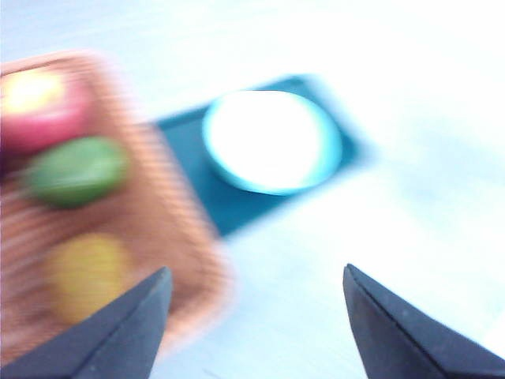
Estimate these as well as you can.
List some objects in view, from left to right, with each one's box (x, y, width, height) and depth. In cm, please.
- red apple: [1, 68, 90, 86], 29.6 cm
- brown wooden tray: [1, 53, 230, 313], 32.5 cm
- yellow fruit: [2, 69, 63, 45], 29.8 cm
- green avocado: [24, 137, 105, 71], 29.8 cm
- yellow fruit: [45, 233, 84, 91], 27.1 cm
- teal mat: [157, 76, 204, 160], 38.4 cm

